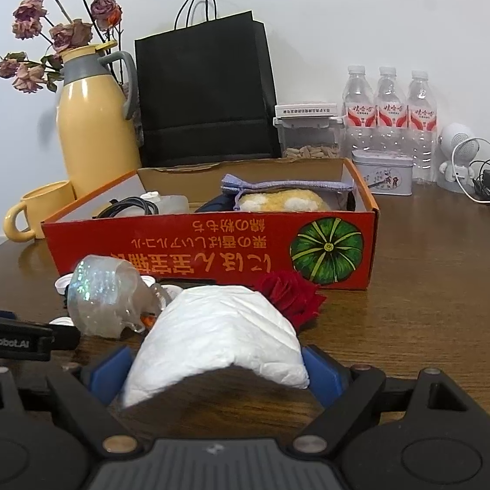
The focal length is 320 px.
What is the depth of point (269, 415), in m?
0.164
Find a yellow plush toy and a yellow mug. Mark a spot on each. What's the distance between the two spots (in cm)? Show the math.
Yellow plush toy: pixel (292, 199), depth ≈ 30.0 cm
Yellow mug: pixel (41, 203), depth ≈ 45.9 cm
Difference in the image plane ≈ 35.9 cm
Depth difference = 45.9 − 30.0 = 15.9 cm
Distance = √(difference in the image plane² + depth difference²) = √(35.9² + 15.9²) = 39.3 cm
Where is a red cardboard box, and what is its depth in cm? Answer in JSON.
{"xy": [226, 248], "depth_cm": 26.3}
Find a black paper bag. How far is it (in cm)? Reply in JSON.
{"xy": [207, 95], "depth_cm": 51.7}
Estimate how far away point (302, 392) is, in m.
0.174
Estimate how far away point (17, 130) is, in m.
0.828
